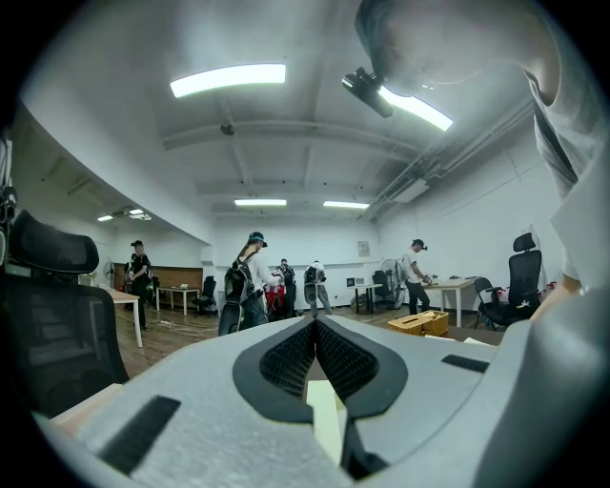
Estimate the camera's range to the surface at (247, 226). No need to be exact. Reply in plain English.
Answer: Its depth is about 4.4 m.
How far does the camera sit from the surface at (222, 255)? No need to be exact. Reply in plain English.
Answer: 4.2 m.
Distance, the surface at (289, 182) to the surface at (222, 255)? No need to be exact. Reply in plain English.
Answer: 3.1 m or so.
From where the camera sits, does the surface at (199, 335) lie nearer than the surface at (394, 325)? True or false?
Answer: false
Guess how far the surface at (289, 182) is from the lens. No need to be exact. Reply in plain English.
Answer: Estimated at 3.5 m.
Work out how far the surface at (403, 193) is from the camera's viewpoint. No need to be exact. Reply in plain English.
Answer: Close to 3.0 m.
